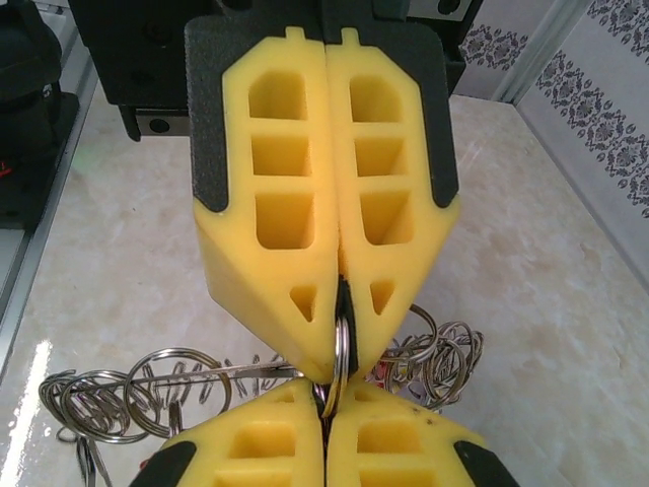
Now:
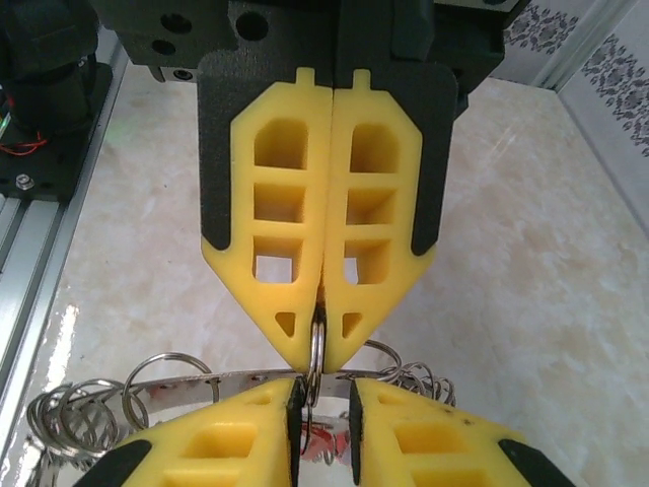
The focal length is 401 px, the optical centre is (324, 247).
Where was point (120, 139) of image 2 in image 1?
[87, 165]
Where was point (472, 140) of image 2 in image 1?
hidden
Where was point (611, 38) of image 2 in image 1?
[559, 53]
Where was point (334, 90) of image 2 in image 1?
moved
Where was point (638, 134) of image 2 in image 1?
[591, 141]
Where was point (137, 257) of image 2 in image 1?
[106, 280]
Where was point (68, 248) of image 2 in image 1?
[34, 274]
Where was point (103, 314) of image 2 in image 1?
[72, 338]
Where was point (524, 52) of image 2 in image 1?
[481, 69]
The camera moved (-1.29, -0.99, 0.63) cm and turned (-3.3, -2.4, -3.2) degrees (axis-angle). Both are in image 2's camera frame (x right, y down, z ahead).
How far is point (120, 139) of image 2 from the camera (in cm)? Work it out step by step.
Same point in image 1: (87, 165)
Lens distortion: small
Corrected for the turn = (87, 165) rotated by (3.3, 2.4, 3.2) degrees = (111, 130)
Shift in x = 111 - 120 = -9 px, too small to triangulate
Depth by eye ≈ 41.4 cm
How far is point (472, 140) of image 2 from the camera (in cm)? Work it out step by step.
Same point in image 1: hidden, so can't triangulate
Depth by eye ≈ 57.7 cm
